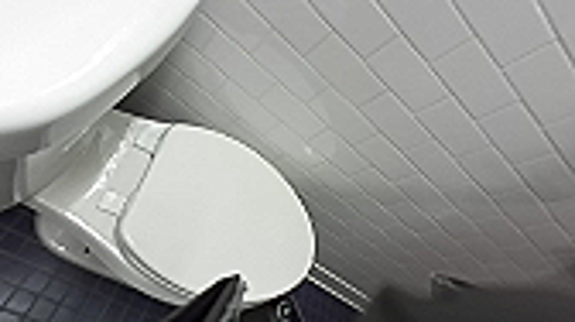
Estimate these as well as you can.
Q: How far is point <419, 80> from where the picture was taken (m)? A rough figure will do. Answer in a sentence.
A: Measured from the camera, point <419, 80> is 0.54 m away.
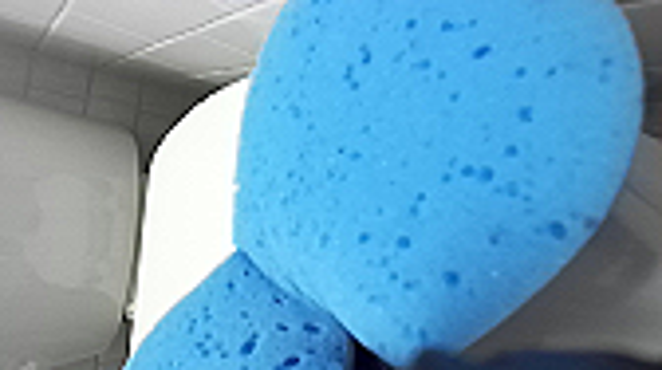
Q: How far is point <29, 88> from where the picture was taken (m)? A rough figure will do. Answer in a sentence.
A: Measured from the camera, point <29, 88> is 0.52 m away.
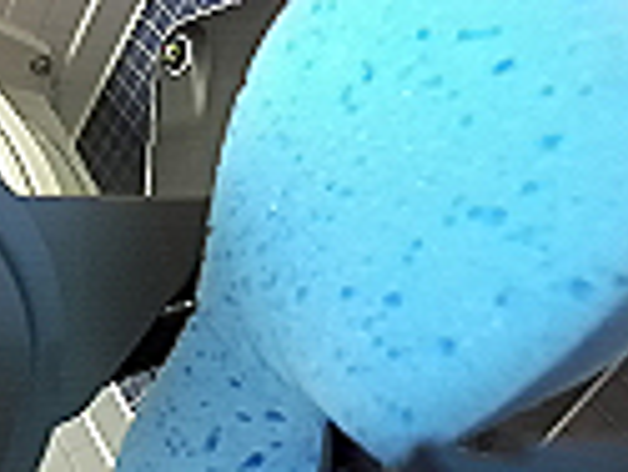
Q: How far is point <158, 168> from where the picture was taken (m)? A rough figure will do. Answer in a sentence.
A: Measured from the camera, point <158, 168> is 0.59 m away.
